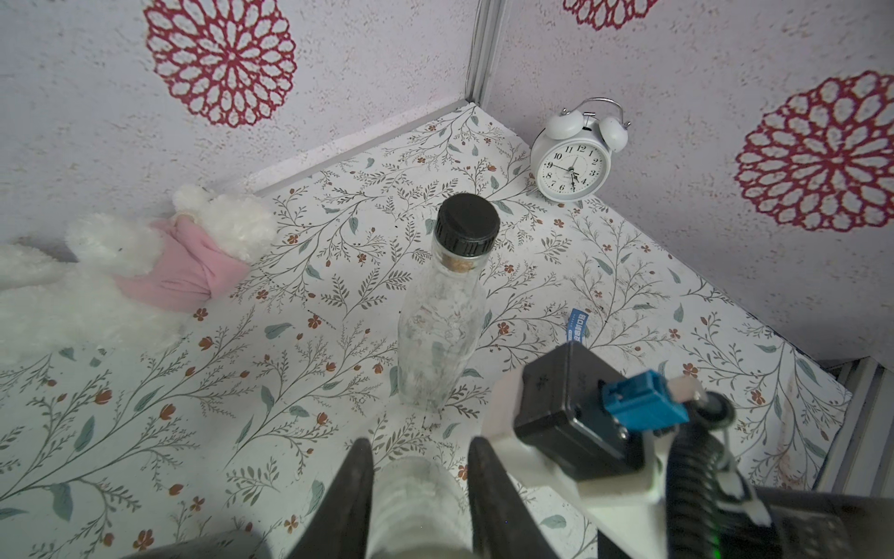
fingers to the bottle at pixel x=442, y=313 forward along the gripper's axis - 9.7 cm
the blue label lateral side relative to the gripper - Right
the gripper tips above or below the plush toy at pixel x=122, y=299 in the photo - Below
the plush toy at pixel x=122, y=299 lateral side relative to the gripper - Left
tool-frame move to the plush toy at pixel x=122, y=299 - Left 29.0 cm, down 6.6 cm, forward 19.6 cm
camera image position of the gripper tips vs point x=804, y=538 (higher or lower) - Higher
